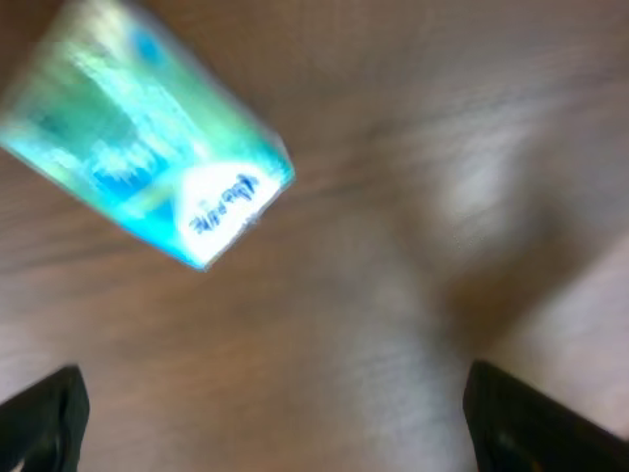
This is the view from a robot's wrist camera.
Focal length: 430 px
Input: In this image, which is closer: pixel x=573, y=114 or pixel x=422, y=344? Tell me briefly.
Output: Between pixel x=573, y=114 and pixel x=422, y=344, the lens is nearest to pixel x=573, y=114.
Input: Looking at this photo, what's the depth of pixel x=451, y=51? Round it. Tell me briefly.
Output: Looking through the camera, pixel x=451, y=51 is about 16 cm away.
Input: Identify whichever of pixel x=312, y=175 and pixel x=114, y=417 lies farther from the camera. Tell me briefly.
Output: From the camera's viewpoint, the farther of pixel x=312, y=175 and pixel x=114, y=417 is pixel x=114, y=417.
Input: What's the camera's distance to pixel x=357, y=261? Round it. Tell me briefly.
Output: From the viewpoint of this photo, pixel x=357, y=261 is 19 cm away.
Input: Distance from camera to pixel x=115, y=386: does it exceed 15 cm?
Output: Yes
Input: Compute the norm of the vector from pixel x=115, y=386 to pixel x=422, y=344. Round it. Tell me briefly.
Output: The direct distance between pixel x=115, y=386 and pixel x=422, y=344 works out to 15 cm.
Input: Taking depth into account, what's the distance between pixel x=357, y=261 and pixel x=451, y=51? Round it. Tell me briefly.
Output: Pixel x=357, y=261 and pixel x=451, y=51 sit about 9 cm from each other.
